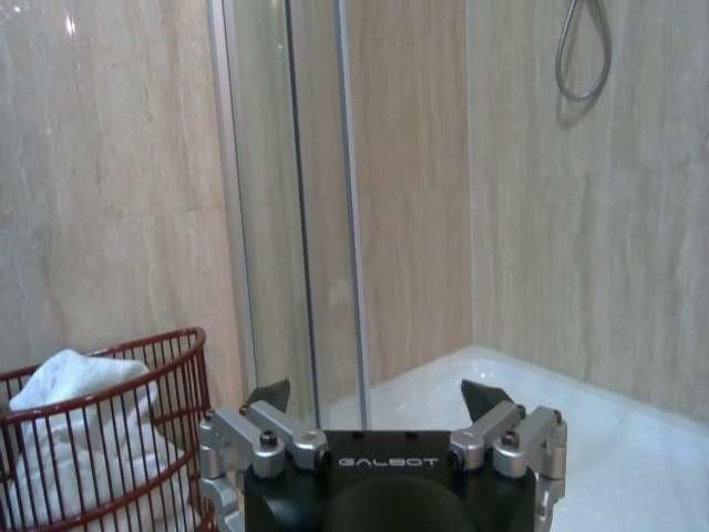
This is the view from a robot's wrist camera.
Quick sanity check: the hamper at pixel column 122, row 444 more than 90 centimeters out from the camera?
No
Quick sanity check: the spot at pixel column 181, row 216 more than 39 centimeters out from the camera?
Yes
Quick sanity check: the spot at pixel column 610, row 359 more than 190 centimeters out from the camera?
No
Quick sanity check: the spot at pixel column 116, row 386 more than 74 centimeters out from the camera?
No
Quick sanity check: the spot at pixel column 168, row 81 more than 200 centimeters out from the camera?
No
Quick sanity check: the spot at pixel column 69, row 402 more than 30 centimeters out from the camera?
Yes
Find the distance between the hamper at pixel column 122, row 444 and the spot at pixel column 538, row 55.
121.5 centimeters
